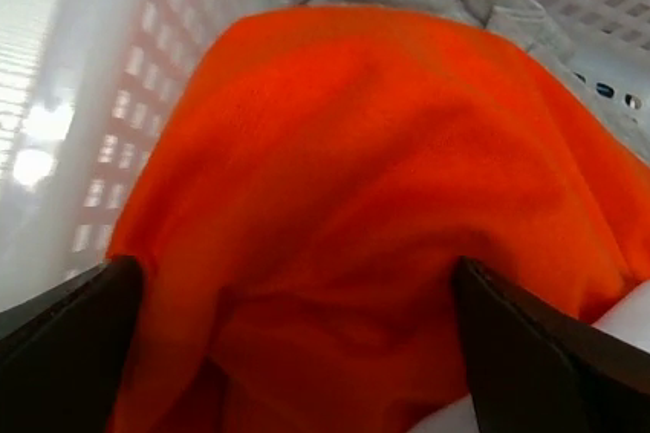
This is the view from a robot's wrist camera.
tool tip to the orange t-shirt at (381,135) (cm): 4.0
